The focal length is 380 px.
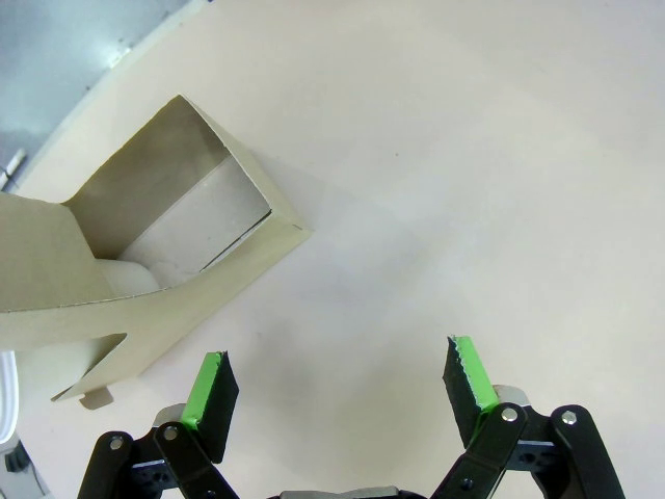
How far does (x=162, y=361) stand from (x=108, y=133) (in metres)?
0.201

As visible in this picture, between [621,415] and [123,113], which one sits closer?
[621,415]

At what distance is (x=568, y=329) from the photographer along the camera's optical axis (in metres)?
0.217

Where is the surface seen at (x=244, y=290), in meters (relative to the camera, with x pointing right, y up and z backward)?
(-0.059, -0.024, -0.251)

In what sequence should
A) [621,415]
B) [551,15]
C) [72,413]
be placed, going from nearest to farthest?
[621,415] → [551,15] → [72,413]

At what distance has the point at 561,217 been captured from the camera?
22.3 centimetres

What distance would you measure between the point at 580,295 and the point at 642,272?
62 mm

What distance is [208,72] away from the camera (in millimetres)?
269

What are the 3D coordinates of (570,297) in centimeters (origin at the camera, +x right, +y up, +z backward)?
(16.1, -2.9, -21.8)

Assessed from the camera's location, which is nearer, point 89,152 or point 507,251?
point 507,251

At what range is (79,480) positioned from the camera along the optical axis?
0.862ft

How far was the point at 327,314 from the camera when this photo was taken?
24.2cm

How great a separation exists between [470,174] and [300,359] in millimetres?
166

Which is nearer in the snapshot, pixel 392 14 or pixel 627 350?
pixel 627 350

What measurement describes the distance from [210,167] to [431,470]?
0.262 meters

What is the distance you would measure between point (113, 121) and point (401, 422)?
0.335 metres

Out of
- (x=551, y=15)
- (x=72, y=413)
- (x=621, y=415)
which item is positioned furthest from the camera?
(x=72, y=413)

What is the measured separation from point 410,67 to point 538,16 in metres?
0.131

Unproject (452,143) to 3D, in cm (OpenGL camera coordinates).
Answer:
(8.1, 7.5, -23.8)

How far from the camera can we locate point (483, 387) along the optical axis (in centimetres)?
10.3

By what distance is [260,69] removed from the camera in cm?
26.2

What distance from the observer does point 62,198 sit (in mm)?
285

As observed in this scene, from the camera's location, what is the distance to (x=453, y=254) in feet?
0.764
